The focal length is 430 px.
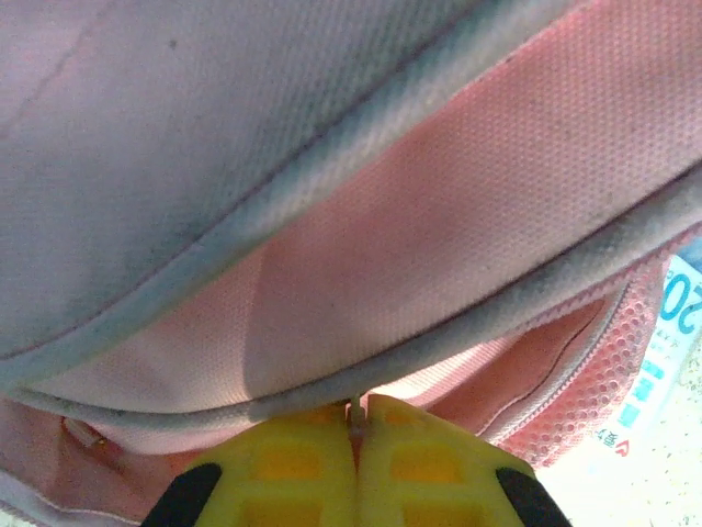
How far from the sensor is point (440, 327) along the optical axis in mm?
71

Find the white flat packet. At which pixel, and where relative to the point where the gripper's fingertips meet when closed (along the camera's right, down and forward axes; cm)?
[671, 334], offset (16.6, 0.3, 12.6)

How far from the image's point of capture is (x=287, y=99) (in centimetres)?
6.1

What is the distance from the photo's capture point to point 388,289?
0.07 metres

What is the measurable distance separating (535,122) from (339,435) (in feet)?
0.19

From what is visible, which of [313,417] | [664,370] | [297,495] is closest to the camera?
[297,495]

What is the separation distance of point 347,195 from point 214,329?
3.6 centimetres

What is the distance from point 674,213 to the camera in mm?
56

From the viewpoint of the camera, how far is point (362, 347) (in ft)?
0.25

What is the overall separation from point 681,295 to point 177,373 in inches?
9.63

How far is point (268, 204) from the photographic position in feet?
0.21

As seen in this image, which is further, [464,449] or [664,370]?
[664,370]

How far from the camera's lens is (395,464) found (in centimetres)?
6.2

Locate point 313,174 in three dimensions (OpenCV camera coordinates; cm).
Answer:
(-0.5, -1.3, 6.2)

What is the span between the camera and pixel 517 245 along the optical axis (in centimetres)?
6.5

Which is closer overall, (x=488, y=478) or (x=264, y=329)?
(x=488, y=478)

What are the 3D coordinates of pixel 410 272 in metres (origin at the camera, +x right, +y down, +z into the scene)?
(0.010, 0.002, 0.071)
